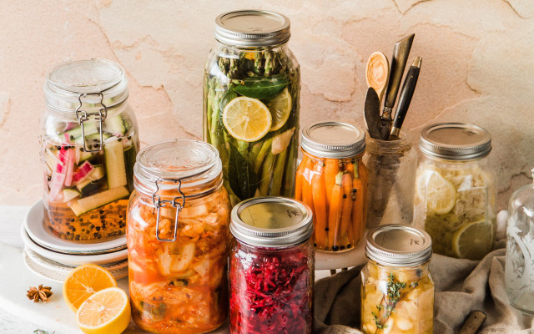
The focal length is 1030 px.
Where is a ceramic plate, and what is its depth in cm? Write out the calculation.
Position in the image: (60, 243)
Edge pixels: (24, 223), (124, 248)
Apparent span = √((124 − 24)² + (248 − 223)²) = 103 px
True span ≈ 12.9 cm
Distance = focal length × true span / apparent span = 1030 × 12.9 / 103 = 129.0 cm
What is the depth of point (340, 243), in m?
1.272
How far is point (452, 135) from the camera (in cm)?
131.7
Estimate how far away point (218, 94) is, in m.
1.234
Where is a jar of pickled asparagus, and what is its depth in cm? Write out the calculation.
Position in the image: (254, 103)
Edge pixels: (249, 10), (259, 195)
Apparent span = √((259 − 249)² + (195 − 10)²) = 185 px
True span ≈ 22.2 cm
Distance = focal length × true span / apparent span = 1030 × 22.2 / 185 = 123.6 cm
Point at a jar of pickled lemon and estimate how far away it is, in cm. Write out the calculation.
Position in the image: (456, 189)
Edge pixels: (450, 123), (463, 256)
Apparent span = √((463 − 450)² + (256 − 123)²) = 134 px
True span ≈ 16.9 cm
Distance = focal length × true span / apparent span = 1030 × 16.9 / 134 = 129.9 cm
